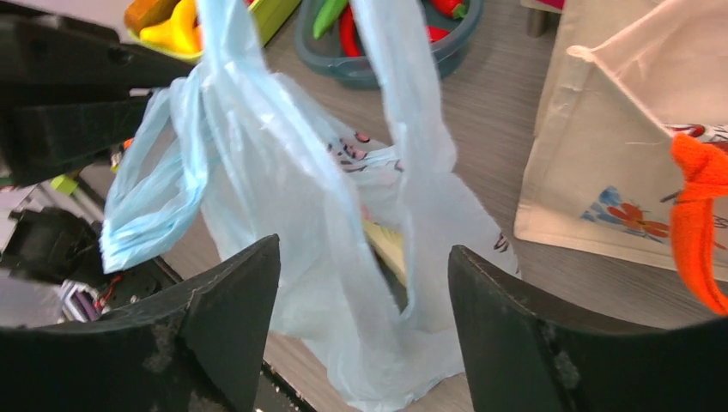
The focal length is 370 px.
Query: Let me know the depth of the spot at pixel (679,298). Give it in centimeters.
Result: 32.7 centimeters.
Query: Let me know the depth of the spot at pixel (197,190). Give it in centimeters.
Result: 13.9 centimeters.
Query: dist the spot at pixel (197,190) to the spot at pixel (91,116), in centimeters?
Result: 6.3 centimeters.
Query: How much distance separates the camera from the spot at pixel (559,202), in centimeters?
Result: 33.0 centimeters.
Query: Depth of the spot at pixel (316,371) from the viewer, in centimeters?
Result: 40.1 centimeters.
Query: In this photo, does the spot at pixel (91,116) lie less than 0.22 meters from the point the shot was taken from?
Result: Yes.
